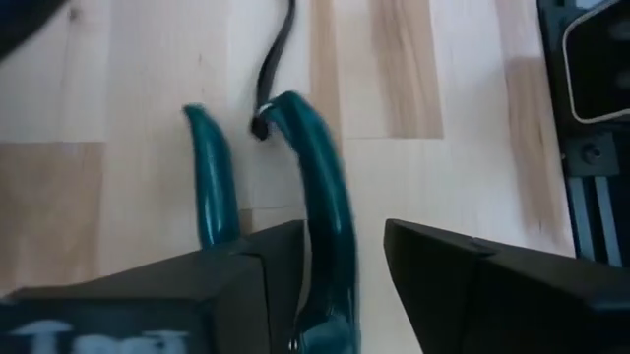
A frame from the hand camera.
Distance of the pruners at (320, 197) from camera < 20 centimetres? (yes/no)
yes
